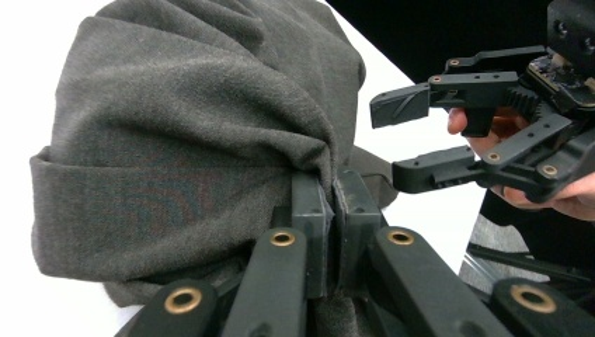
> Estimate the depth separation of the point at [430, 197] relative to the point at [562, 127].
~195 millimeters
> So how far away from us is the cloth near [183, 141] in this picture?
~90 millimeters
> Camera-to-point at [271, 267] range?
~62 millimeters
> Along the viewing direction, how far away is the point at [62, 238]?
~86 millimeters
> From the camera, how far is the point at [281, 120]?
~97 millimeters
